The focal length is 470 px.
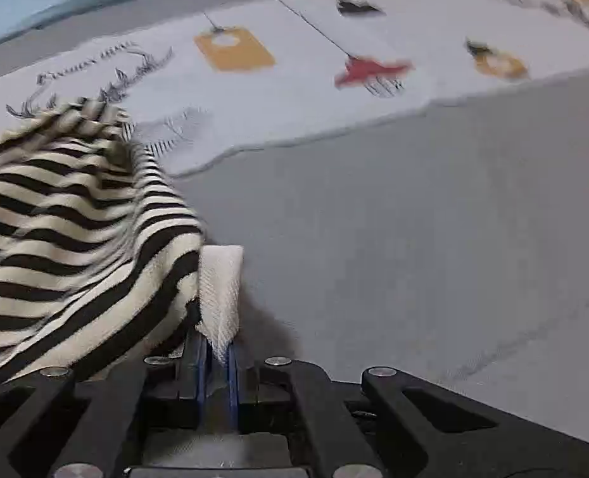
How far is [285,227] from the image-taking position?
0.258 meters

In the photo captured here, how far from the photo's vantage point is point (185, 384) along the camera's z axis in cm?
9.3

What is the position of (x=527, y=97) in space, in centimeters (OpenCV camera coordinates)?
(18.9, -10.9, 34.0)

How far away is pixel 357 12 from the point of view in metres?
0.473

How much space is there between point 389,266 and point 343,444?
17.4 centimetres

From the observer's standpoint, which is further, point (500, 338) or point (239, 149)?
point (239, 149)

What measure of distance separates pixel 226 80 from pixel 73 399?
13.51 inches

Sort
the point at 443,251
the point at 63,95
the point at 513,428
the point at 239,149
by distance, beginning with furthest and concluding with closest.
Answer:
the point at 63,95, the point at 239,149, the point at 443,251, the point at 513,428

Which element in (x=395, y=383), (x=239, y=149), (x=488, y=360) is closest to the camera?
(x=395, y=383)

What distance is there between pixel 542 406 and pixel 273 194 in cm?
18.4

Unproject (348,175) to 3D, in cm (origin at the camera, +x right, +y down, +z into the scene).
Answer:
(3.3, -3.8, 28.6)

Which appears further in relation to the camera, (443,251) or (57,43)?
(57,43)

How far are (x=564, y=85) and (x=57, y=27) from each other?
24.37 inches

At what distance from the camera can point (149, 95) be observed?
376 millimetres

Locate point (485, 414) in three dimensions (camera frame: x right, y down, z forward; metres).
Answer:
(0.034, 0.030, 0.076)

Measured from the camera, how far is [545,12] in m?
0.471

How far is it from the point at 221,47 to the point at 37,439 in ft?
1.400

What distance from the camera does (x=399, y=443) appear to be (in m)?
0.073

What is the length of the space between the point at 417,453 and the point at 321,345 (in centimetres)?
14.1

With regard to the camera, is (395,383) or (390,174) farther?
(390,174)

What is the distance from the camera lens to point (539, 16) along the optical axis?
0.460 metres

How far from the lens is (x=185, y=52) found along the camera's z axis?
0.430 meters

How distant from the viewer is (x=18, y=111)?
392 millimetres
